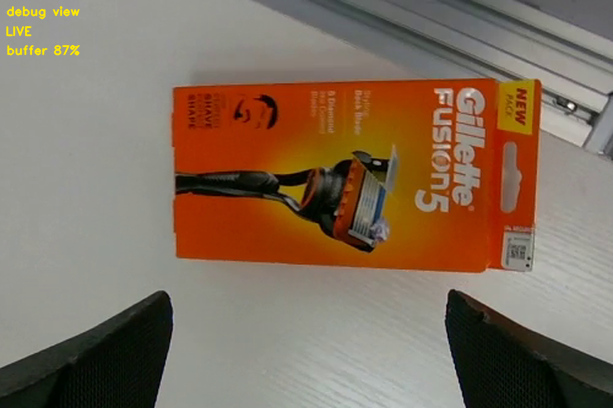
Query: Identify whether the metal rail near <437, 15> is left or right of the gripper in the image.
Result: Right.
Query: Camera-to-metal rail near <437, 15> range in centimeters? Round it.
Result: ~27 cm.
